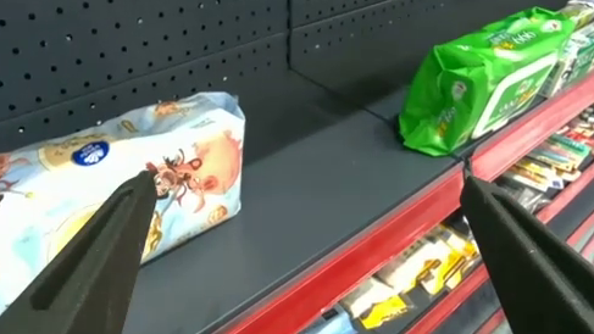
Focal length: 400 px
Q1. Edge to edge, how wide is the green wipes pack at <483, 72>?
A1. 10.3 centimetres

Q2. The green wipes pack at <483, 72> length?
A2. 20.1 centimetres

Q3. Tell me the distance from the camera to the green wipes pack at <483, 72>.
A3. 35.9 centimetres

